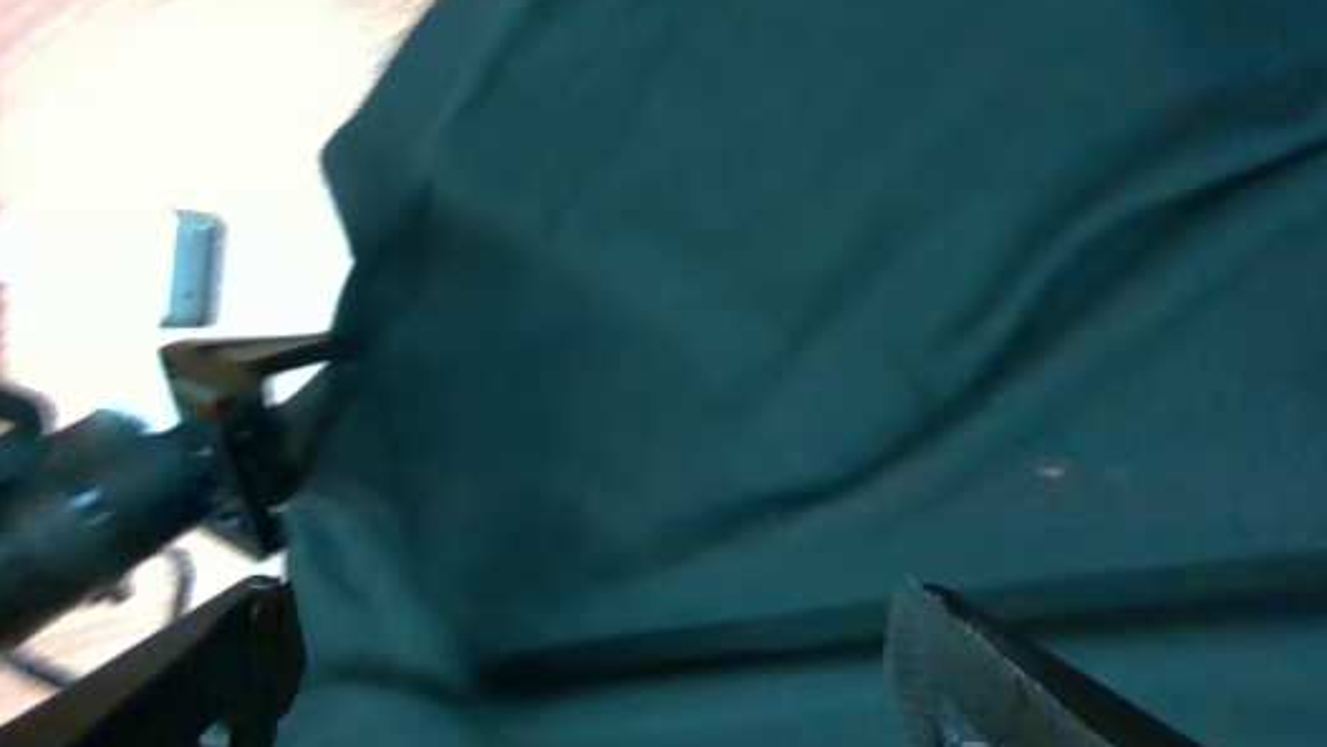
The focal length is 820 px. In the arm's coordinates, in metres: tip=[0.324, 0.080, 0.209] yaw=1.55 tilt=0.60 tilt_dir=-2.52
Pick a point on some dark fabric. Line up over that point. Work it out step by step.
Dark fabric: at (866, 170)
Where the gripper would land: (824, 437)
Offset right in the image ≈ 0.016 m
Offset up in the image ≈ 0.096 m
Image right, in the arm's axes = (cos(yaw), sin(yaw)) = (cos(1.55), sin(1.55)) = (0.021, 1.000)
Image up, in the arm's axes = (-sin(yaw), cos(yaw)) = (-1.000, 0.021)
Move = offset right × image right + offset up × image up = 0.016 × (0.021, 1.000) + 0.096 × (-1.000, 0.021) = (-0.096, 0.018) m
New position = tip + move = (0.324, 0.080) + (-0.096, 0.018) = (0.228, 0.098) m
Length of the move = √((-0.096)² + 0.018²) = 0.098 m
Already lined up (within 0.02 m)? 0.098 ≥ 0.02, so no
